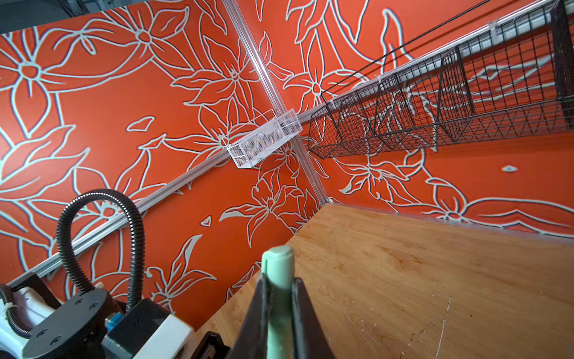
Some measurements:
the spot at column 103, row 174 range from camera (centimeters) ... 59.2
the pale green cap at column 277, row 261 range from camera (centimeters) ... 8.6
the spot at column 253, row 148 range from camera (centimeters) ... 66.6
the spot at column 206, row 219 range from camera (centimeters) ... 73.0
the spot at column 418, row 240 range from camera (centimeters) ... 53.3
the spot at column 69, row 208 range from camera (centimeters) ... 19.9
